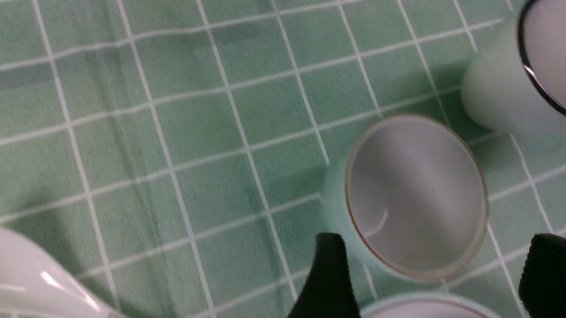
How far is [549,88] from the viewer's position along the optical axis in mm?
215

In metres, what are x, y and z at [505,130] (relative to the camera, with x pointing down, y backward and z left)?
(-0.022, -0.256, -0.141)

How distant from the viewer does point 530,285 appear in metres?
0.112

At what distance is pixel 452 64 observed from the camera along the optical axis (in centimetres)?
28.0

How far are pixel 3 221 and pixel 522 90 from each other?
0.905ft

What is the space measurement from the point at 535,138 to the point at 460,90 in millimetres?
67

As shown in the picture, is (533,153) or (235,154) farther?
(533,153)

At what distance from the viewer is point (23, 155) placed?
0.204m

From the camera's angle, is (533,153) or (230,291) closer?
(230,291)

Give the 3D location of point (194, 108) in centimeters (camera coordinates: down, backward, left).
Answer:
(-3.1, -22.8, 5.1)

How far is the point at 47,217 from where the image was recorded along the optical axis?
202mm

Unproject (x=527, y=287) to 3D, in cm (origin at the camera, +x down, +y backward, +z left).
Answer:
(3.5, -11.4, -6.9)

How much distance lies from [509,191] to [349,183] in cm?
12.4

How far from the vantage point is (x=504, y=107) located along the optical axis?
0.236 m

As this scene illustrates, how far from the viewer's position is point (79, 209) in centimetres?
20.6

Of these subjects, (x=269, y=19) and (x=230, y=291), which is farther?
(x=269, y=19)

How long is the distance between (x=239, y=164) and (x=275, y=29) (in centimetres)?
8.9

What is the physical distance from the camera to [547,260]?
4.14 inches

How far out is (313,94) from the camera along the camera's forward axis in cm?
25.0

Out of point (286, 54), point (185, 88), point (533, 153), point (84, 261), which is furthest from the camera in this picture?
point (533, 153)

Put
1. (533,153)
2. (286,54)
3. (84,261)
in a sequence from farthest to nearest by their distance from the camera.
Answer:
(533,153)
(286,54)
(84,261)

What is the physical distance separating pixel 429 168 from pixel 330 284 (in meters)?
0.180

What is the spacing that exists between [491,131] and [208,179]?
0.197 m
